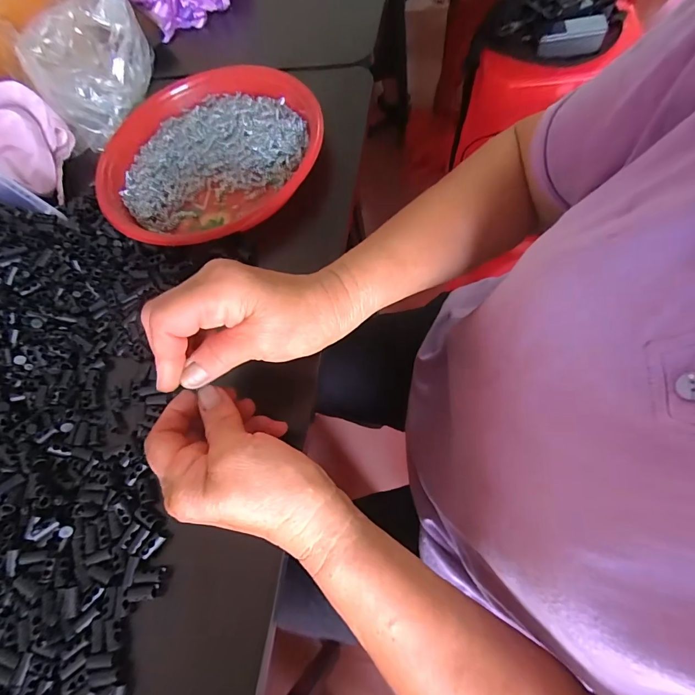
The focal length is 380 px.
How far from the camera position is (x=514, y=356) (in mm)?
250

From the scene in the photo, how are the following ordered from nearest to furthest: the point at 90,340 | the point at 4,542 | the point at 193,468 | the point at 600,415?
the point at 600,415, the point at 193,468, the point at 4,542, the point at 90,340

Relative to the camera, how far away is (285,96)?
0.424 meters

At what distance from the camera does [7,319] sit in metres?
0.337

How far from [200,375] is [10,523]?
19.2 centimetres

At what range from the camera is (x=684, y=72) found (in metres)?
0.185

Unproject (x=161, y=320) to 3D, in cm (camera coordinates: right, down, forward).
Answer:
(-10.5, -1.5, 21.6)

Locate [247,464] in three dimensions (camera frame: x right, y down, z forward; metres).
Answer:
(-0.055, 0.065, 0.212)

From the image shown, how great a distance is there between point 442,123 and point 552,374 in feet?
4.652

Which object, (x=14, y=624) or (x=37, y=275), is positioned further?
(x=37, y=275)

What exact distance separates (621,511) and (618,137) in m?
0.203

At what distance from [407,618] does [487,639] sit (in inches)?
2.26

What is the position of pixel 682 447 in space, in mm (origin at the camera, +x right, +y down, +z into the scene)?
(139, 42, 160)

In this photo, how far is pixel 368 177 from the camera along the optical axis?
1.551 m

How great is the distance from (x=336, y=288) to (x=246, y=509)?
0.141 meters

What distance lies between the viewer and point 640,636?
0.154 m

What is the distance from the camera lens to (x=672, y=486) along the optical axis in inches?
6.20

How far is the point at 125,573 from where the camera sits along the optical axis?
0.859 ft

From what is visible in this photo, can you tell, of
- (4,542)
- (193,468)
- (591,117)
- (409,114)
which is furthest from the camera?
(409,114)

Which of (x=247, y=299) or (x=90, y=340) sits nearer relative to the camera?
(x=247, y=299)

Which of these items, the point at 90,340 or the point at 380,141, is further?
the point at 380,141

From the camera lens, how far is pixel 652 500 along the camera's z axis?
161 millimetres

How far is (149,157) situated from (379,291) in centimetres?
32.5
